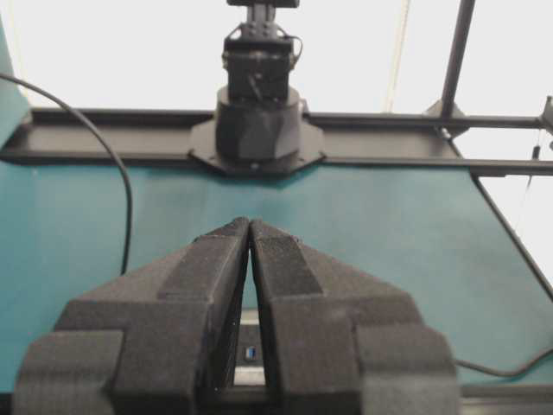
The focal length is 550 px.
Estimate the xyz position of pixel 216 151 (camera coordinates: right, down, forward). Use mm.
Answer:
(-73, -77, 810)

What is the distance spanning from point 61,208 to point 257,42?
318 mm

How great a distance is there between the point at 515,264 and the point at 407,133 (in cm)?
35.6

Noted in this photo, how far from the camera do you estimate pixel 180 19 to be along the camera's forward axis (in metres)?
1.127

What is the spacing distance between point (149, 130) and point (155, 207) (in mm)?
236

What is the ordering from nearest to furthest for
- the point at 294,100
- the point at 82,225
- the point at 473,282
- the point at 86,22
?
the point at 473,282, the point at 82,225, the point at 294,100, the point at 86,22

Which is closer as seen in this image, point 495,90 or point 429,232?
point 429,232

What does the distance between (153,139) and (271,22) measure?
289 millimetres

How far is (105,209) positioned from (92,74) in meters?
0.619

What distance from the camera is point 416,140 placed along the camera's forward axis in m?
0.897

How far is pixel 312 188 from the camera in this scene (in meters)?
0.750

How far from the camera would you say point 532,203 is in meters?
0.734

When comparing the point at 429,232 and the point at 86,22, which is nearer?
the point at 429,232

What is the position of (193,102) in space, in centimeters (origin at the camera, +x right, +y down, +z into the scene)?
(-16.1, -22.8, 123.0)

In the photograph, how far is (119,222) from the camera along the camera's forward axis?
66.5 centimetres

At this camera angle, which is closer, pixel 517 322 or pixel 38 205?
pixel 517 322

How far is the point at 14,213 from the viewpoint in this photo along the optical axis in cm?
67.5

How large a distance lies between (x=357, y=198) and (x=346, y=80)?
1.936ft

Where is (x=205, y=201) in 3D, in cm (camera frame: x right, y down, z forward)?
(-7.9, -0.3, 71.2)

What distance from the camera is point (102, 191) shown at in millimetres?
726

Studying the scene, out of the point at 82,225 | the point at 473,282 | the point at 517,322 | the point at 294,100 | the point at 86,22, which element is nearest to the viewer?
the point at 517,322

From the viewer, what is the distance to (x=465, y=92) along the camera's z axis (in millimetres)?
1209

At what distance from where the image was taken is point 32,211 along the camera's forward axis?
67.8cm
